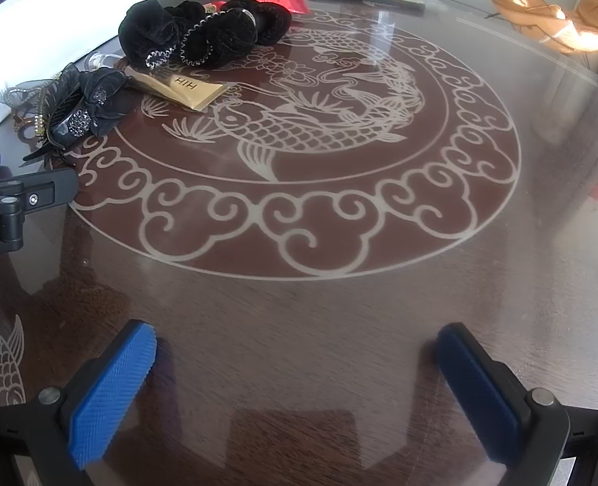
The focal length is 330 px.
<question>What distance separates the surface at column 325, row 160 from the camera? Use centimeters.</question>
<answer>17.1 centimeters</answer>
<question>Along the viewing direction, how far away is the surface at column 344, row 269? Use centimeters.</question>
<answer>13.6 centimeters</answer>
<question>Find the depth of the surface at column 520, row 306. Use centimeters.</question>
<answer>12.5 centimeters</answer>
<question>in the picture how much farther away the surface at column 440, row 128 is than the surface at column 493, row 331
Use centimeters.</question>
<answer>7.3 centimeters</answer>
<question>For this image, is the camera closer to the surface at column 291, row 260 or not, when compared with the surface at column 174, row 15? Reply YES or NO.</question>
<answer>YES</answer>
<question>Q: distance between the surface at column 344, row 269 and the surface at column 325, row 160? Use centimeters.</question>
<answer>6.5 centimeters</answer>
